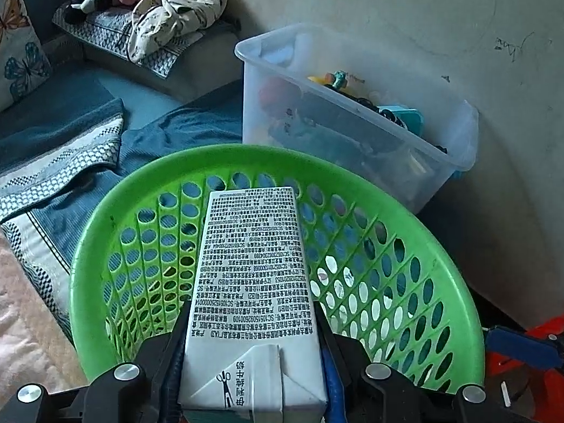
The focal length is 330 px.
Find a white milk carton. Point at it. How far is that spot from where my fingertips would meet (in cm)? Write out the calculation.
Where the fingertips would meet: pixel (248, 313), depth ≈ 13.1 cm
White milk carton: pixel (251, 396), depth ≈ 7.9 cm
Forward = object depth − fingertip depth = 7.9 − 13.1 = -5.2 cm
Right of the fingertips ≈ 0.1 cm
Down from the fingertips ≈ 1.0 cm
Straight-line distance = √(forward² + right² + down²) = √((-5.2)² + 0.1² + 1.0²) = 5.3 cm
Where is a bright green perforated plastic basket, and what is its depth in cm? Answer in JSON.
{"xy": [386, 284], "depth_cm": 28.4}
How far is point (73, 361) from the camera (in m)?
0.155
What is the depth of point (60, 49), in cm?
91.6
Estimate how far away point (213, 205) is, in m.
0.149
